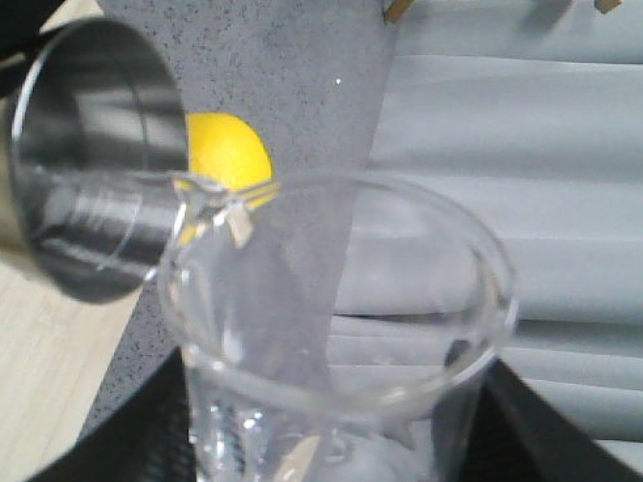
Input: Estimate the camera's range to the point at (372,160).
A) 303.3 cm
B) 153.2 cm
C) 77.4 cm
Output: C)
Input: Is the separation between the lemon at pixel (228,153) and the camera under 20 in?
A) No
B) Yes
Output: B)
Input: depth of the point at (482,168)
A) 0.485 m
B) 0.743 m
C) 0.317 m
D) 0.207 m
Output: B)
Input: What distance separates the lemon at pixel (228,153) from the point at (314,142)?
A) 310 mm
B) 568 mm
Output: A)
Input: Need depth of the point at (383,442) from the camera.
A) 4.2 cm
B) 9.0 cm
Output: B)
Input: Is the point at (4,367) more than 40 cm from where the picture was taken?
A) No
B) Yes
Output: A)
